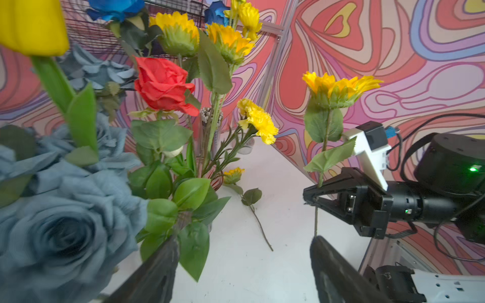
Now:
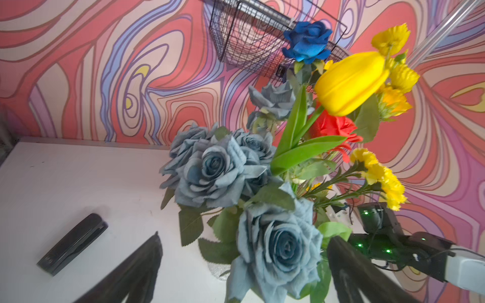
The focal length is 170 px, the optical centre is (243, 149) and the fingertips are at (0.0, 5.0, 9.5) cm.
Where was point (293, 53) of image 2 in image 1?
[97, 12]
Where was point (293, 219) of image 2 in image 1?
[60, 200]
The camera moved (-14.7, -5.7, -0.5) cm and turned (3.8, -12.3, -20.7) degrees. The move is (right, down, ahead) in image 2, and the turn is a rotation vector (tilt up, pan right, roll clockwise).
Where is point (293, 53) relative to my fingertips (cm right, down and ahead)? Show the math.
Same point in image 1: (97, 12)
Lens distortion: small
With the camera's turn undone = (97, 12) rotated by (-3.8, 12.3, 20.7) degrees = (200, 13)
Parallax in x = 200 - 293 = -93 px
Pixels from centre = 200 - 243 = -43 px
Depth = (focal length × move right - pixels from centre × move ahead) / parallax = (170 × (-14.7) - (-43) × (-0.5)) / (-93) = (-2499 - 21.5) / (-93) = -2520.5 / (-93) = 27.1 cm
Right of the camera ≈ 7.9 cm
Down from the camera ≈ -14.4 cm
Offset = (right, down, depth) - fingertips = (7.9, -14.4, 27.1) - (0.0, 5.0, 9.5) = (7.9, -19.4, 17.6) cm
If I closed now, would that point be between the fingertips? no
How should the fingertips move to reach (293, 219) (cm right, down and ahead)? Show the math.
Same point in image 1: (60, 200)
Lens distortion: small
With the camera's turn undone = (60, 200) rotated by (-3.8, 12.3, 20.7) degrees = (117, 151)
Parallax in x = 117 - 293 = -176 px
Pixels from centre = 117 - 243 = -126 px
Depth = (focal length × move right - pixels from centre × move ahead) / parallax = (170 × (-14.7) - (-126) × (-0.5)) / (-176) = (-2499 - 63) / (-176) = -2562 / (-176) = 14.6 cm
Right of the camera ≈ 4.3 cm
Down from the camera ≈ 5.6 cm
Offset = (right, down, depth) - fingertips = (4.3, 5.6, 14.6) - (0.0, 5.0, 9.5) = (4.3, 0.6, 5.1) cm
If I closed now, would that point be between the fingertips? no
